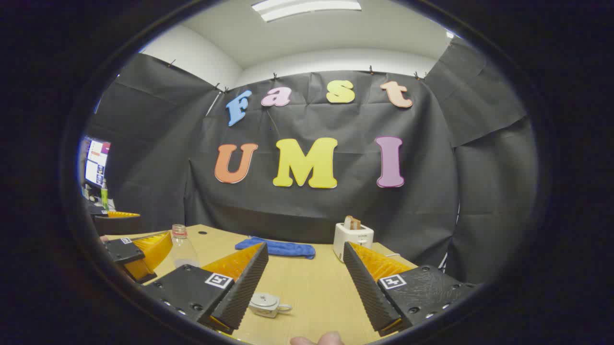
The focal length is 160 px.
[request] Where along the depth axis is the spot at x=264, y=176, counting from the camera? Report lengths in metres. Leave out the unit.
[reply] 0.854
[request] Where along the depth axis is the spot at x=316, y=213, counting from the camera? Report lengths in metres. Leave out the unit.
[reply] 0.759
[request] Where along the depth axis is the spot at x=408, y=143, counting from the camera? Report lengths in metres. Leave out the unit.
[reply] 0.691
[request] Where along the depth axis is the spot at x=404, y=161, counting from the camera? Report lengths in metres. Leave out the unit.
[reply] 0.686
